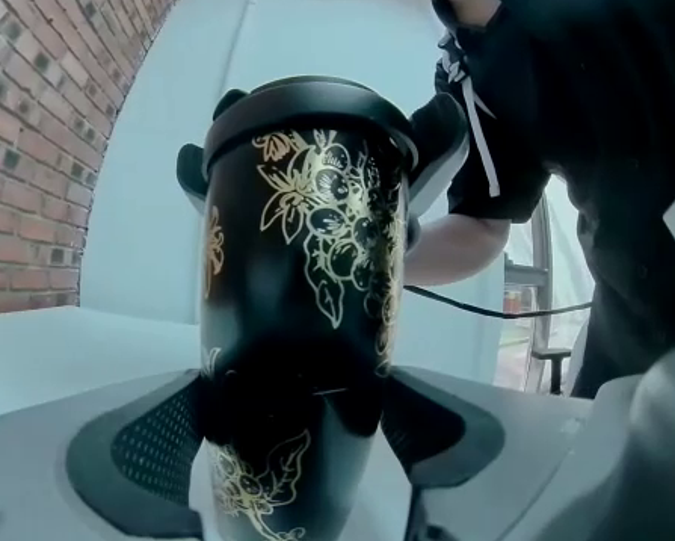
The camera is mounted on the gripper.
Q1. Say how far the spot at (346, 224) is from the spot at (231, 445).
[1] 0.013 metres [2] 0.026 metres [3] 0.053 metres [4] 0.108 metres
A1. [4]

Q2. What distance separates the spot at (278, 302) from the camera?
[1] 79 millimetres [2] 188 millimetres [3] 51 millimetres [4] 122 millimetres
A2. [1]

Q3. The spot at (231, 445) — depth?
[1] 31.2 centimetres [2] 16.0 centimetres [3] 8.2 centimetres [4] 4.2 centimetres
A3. [3]

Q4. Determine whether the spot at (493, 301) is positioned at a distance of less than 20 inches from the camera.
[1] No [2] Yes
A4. [1]

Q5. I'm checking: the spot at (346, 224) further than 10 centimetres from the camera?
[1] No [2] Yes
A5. [1]

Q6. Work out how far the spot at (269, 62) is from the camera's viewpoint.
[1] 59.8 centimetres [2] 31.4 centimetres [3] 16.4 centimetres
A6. [1]

